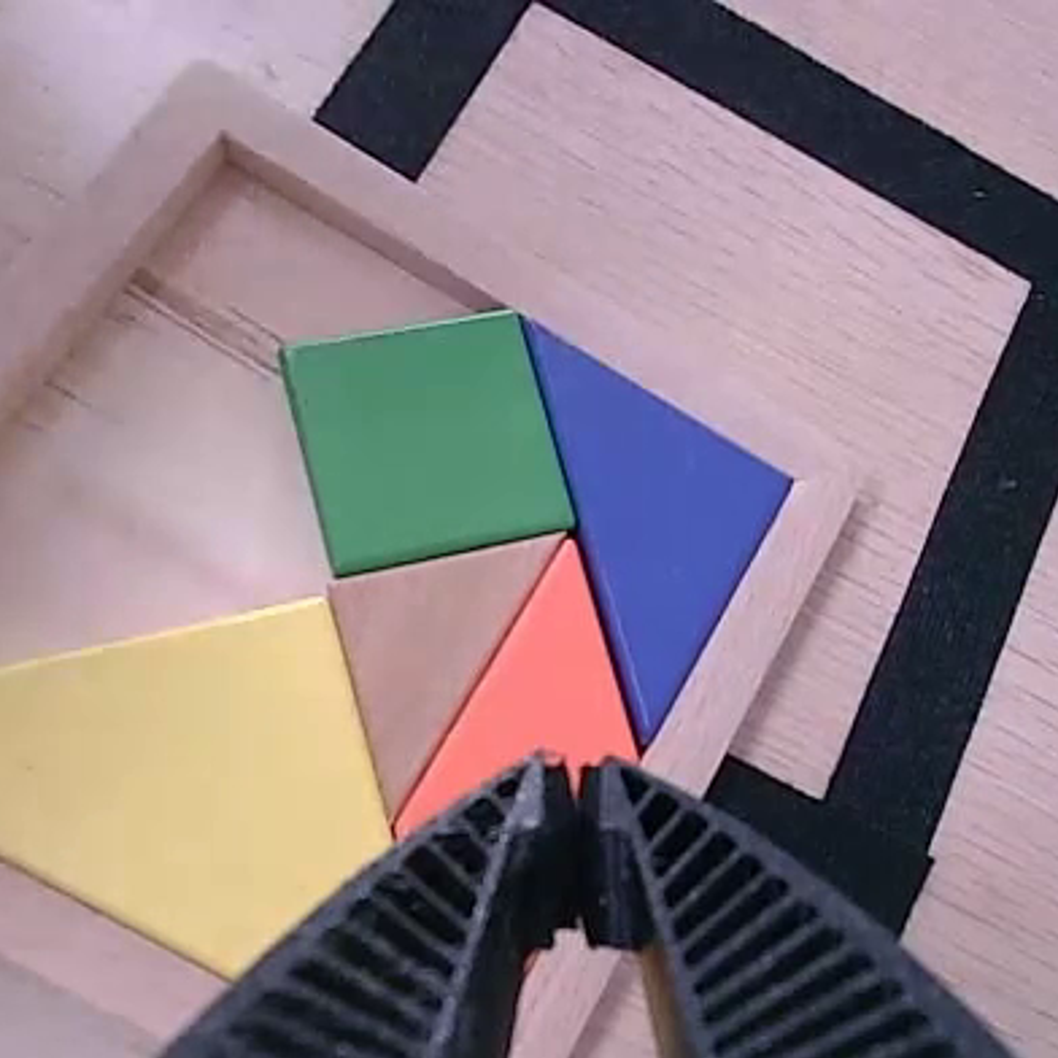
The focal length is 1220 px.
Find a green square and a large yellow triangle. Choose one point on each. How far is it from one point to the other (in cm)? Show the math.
Green square: at (425, 438), depth ~ 17.9 cm
Large yellow triangle: at (133, 757), depth ~ 16.0 cm
Difference in the image plane ~ 5.6 cm
Depth difference = 17.9 - 16.0 = 1.9 cm
Total distance = sqrt(difference in the image plane**2 + depth difference**2) = sqrt(5.6**2 + 1.9**2) = 5.9 cm
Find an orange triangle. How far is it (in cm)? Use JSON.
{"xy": [538, 708], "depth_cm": 17.3}
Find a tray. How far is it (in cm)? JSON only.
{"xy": [147, 244], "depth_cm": 18.1}
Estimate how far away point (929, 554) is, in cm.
20.1
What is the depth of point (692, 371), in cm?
19.4
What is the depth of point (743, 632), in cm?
18.7
